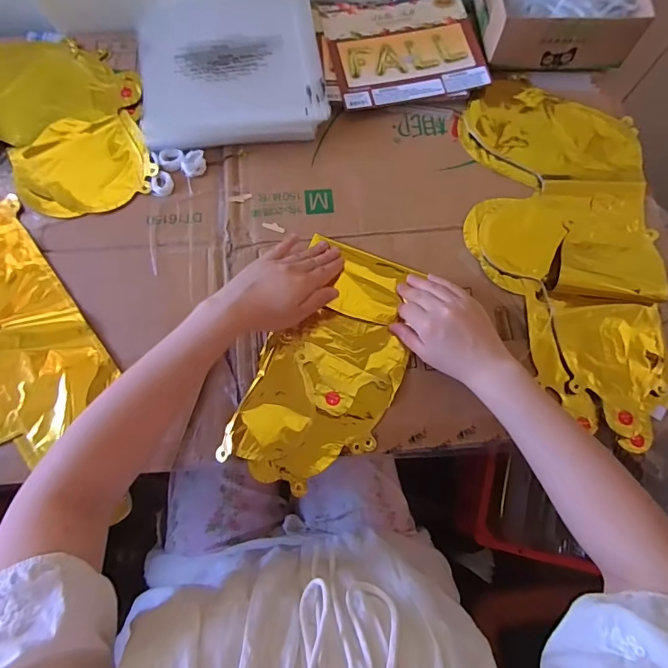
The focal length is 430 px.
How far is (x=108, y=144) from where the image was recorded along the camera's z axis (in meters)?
0.526

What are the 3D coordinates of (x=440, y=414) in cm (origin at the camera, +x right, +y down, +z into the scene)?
(11.3, 8.6, 46.4)

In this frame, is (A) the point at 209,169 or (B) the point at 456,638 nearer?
(B) the point at 456,638

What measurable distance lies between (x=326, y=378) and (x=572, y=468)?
0.241 m

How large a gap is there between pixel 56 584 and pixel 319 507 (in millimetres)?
365

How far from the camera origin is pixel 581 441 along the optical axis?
1.266 feet

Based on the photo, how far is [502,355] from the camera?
0.415m

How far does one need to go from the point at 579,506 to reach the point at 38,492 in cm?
43.0

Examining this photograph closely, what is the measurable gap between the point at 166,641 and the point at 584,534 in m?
0.331

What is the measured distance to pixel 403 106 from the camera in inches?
22.14

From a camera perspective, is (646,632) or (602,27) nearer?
(646,632)

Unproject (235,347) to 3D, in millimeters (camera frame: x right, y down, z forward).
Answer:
(-107, 15, 475)

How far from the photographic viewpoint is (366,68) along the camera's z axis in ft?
1.842

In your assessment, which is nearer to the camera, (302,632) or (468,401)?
(302,632)

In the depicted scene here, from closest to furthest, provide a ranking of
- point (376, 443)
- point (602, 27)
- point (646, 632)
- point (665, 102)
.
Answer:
point (646, 632) → point (376, 443) → point (602, 27) → point (665, 102)

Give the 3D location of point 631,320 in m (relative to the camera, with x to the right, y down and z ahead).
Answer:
(0.337, -0.015, 0.492)

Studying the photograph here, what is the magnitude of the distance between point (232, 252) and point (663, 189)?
56.16 inches

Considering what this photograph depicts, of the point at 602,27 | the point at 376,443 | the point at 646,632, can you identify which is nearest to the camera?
the point at 646,632

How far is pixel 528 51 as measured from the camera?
55.4 centimetres

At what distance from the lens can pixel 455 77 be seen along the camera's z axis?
0.559 metres

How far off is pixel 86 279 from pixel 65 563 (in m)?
0.317

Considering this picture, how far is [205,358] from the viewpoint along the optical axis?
0.388 m

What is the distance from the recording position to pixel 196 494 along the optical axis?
559 millimetres
